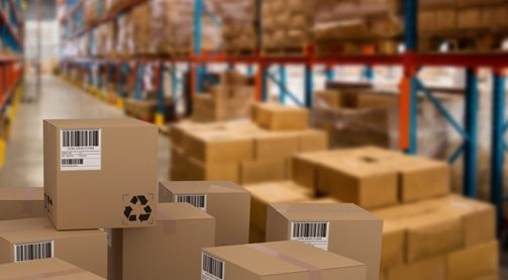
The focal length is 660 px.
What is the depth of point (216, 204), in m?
2.232
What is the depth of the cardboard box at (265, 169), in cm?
523.4
